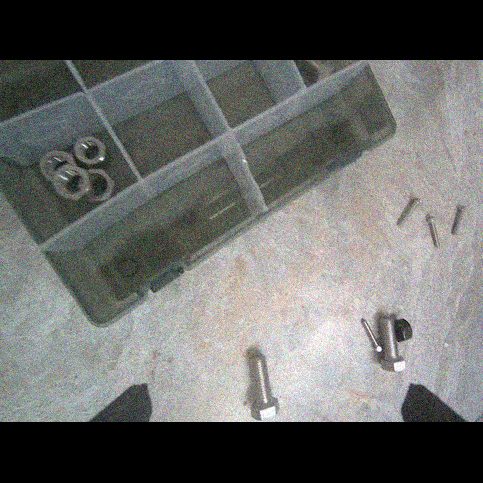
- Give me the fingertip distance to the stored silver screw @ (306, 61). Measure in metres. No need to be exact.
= 0.29
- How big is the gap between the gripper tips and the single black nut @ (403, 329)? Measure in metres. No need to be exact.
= 0.25
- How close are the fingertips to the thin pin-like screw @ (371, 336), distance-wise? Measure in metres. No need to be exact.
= 0.24
